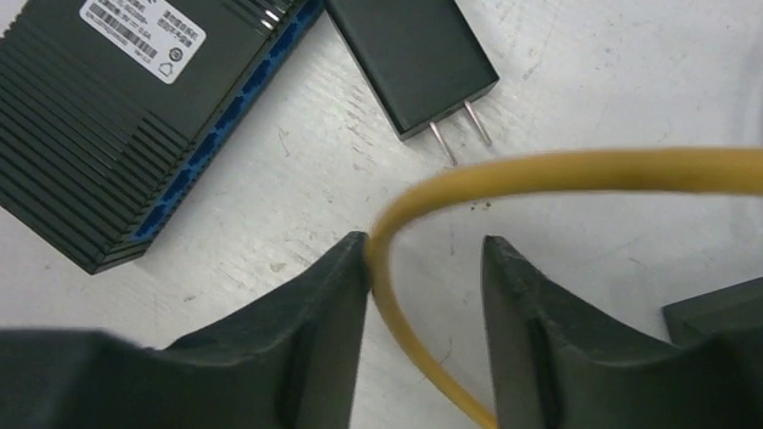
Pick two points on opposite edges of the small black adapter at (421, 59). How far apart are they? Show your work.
Real size ~ 3.4 cm
Endpoints: (372, 87), (471, 31)
Size in the image = sqrt((471 - 372)**2 + (87 - 31)**2) = 114 px
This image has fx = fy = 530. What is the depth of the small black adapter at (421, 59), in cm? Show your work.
Distance = focal length * real size / size in the image = 530 * 3.4 / 114 = 15.8 cm
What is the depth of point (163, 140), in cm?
15.7
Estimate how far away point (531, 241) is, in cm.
18.2
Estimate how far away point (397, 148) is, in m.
0.182
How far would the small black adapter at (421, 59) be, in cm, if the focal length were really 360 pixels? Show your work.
Distance = focal length * real size / size in the image = 360 * 3.4 / 114 = 10.7 cm
